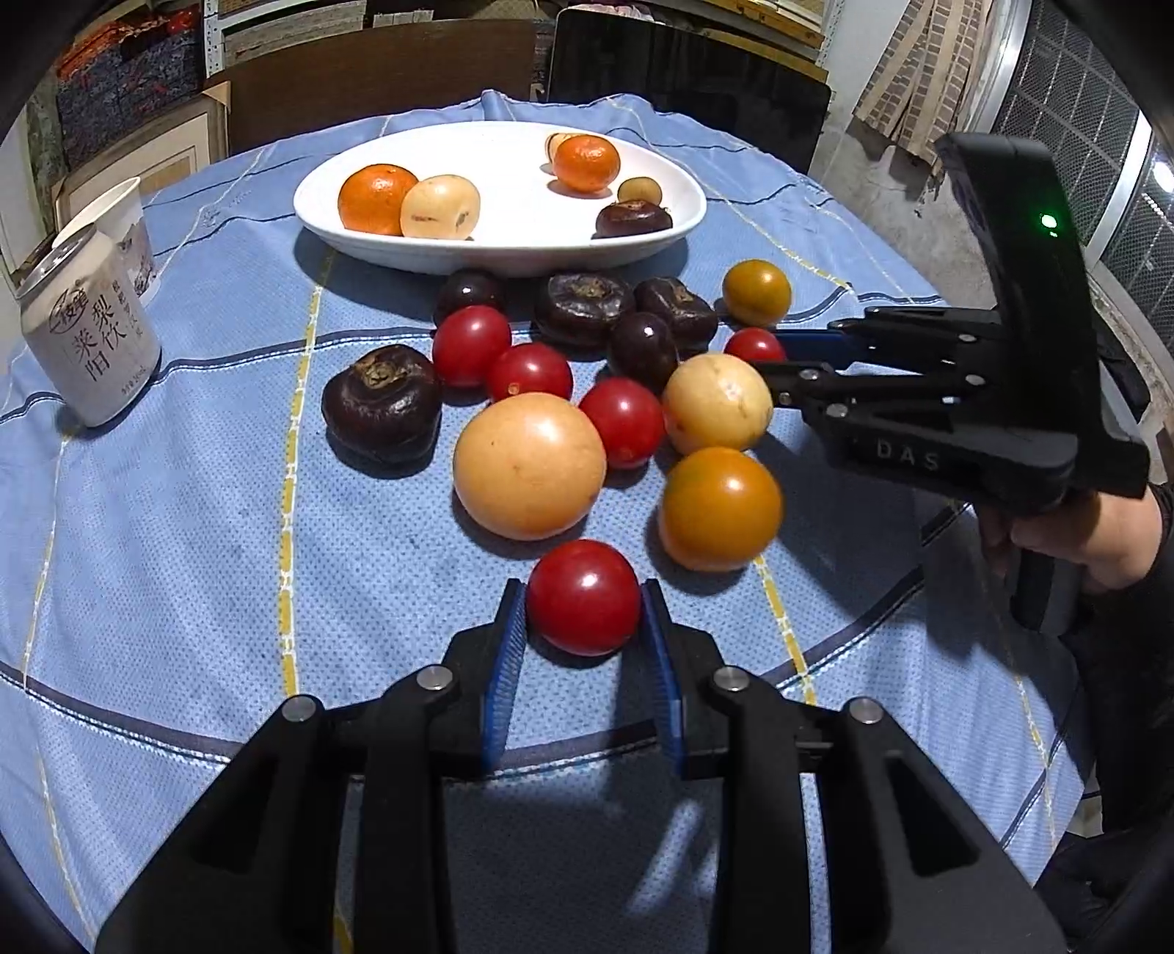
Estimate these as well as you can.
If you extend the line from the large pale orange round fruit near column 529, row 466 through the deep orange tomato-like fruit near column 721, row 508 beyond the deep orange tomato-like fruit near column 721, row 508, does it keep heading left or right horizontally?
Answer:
right
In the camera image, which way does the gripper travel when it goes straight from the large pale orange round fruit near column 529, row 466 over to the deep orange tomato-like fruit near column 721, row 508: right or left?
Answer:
right
